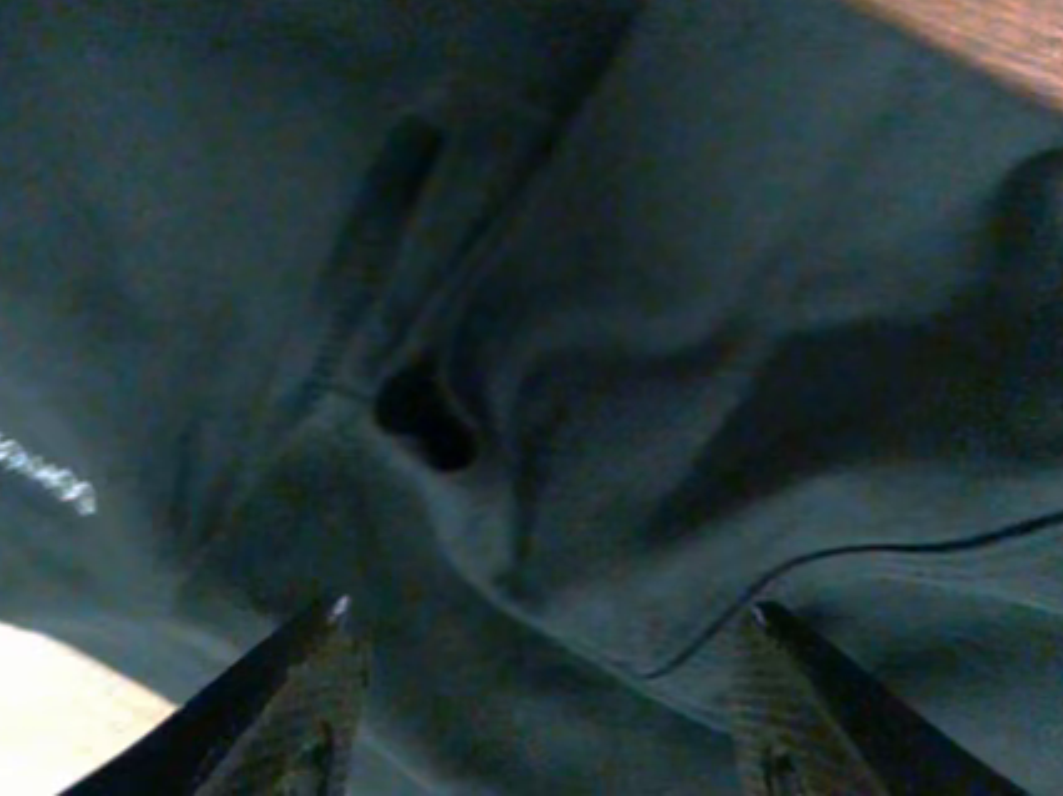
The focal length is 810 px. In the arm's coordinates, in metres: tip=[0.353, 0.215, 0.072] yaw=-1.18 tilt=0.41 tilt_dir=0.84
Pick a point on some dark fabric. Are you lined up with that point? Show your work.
Dark fabric: at (555, 313)
Going straight down, the gripper lands at: (613, 492)
Offset right in the picture ≈ -0.013 m
Offset up in the picture ≈ 0.038 m
Picture right, in the arm's axes = (cos(yaw), sin(yaw)) = (cos(-1.18), sin(-1.18)) = (0.381, -0.925)
Picture up, in the arm's axes = (-sin(yaw), cos(yaw)) = (0.925, 0.381)
Move = offset right · picture right + offset up · picture up = -0.013 · (0.381, -0.925) + 0.038 · (0.925, 0.381) = (0.030, 0.027) m
New position = tip + move = (0.353, 0.215) + (0.030, 0.027) = (0.383, 0.242) m
Distance to move = √(0.030² + 0.027²) = 0.040 m
Lined up (within 0.02 m)? 0.040 ≥ 0.02, so no
